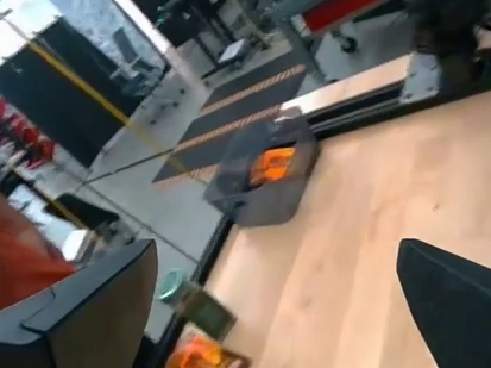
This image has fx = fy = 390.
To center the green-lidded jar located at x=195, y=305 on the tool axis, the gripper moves 6.6 centimetres left and 23.5 centimetres down.
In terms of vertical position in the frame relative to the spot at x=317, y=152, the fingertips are further down.
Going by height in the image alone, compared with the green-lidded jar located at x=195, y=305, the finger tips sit higher.
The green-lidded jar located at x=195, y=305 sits 38.9 centimetres from the gripper's fingertips.
